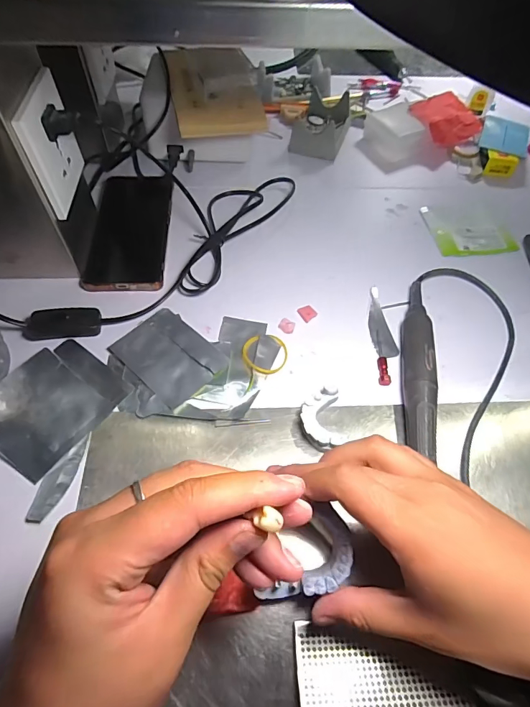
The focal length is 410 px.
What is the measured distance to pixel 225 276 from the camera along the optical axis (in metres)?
0.419

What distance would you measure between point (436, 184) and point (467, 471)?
31.0 centimetres

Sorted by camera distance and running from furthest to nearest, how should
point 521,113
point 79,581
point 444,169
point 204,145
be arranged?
point 204,145 > point 444,169 > point 521,113 > point 79,581

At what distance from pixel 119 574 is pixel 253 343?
243 millimetres

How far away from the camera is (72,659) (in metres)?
0.144

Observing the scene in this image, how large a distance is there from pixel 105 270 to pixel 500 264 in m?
0.435

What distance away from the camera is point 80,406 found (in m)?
0.335

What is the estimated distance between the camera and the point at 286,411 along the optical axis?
343 mm

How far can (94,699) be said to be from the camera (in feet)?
0.477

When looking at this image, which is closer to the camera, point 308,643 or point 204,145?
point 308,643

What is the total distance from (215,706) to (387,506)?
158mm

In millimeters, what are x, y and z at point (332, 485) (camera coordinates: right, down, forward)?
(37, 72, 224)

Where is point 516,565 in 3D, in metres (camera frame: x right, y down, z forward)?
(0.120, 0.101, 0.196)

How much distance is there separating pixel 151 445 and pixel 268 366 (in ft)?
0.386

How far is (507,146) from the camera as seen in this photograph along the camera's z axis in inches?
15.48

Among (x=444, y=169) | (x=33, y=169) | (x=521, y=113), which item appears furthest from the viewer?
(x=444, y=169)

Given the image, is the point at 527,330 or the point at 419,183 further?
the point at 419,183

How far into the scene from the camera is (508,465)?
0.319 m

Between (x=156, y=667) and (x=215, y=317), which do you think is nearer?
(x=156, y=667)

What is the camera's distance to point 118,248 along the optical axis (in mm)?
494

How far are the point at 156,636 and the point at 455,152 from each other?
485 mm

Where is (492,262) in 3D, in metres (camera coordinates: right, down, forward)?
(0.246, -0.098, 0.444)

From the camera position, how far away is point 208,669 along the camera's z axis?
247 millimetres
